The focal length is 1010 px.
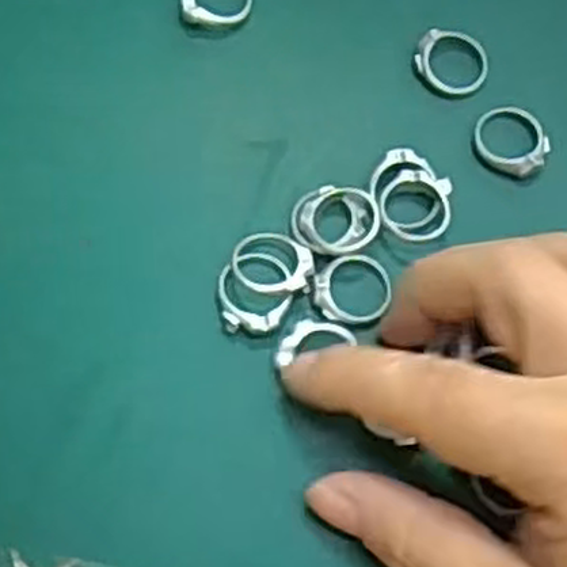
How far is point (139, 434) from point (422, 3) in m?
0.153

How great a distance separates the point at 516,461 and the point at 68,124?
0.503ft

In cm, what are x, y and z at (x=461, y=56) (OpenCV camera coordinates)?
(5.3, -6.7, 29.6)

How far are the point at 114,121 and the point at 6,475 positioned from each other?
0.101m

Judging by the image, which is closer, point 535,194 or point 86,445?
point 86,445

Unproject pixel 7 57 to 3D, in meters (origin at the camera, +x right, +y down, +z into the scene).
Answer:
(-0.081, -0.066, 0.287)

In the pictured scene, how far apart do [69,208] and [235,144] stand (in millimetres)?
50

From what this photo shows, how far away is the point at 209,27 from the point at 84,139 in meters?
0.050

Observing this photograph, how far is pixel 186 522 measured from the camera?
0.257 metres

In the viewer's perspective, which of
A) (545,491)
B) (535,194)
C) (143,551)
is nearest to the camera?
(545,491)

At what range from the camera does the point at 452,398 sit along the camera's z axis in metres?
0.223

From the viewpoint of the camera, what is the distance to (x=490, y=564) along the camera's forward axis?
0.748ft

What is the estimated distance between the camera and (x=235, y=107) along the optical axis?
28.8cm

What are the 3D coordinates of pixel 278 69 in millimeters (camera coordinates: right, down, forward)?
(-1, -63, 294)

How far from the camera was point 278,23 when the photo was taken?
29.9 centimetres

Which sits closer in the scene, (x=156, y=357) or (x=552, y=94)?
(x=156, y=357)

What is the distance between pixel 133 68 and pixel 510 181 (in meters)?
0.113

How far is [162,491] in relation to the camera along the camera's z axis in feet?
0.848

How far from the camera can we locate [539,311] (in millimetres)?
229

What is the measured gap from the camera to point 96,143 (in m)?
0.282

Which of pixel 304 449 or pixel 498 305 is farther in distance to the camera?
pixel 304 449

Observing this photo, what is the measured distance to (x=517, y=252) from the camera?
236mm

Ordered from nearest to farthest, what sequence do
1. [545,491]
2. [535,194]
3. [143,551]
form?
[545,491]
[143,551]
[535,194]
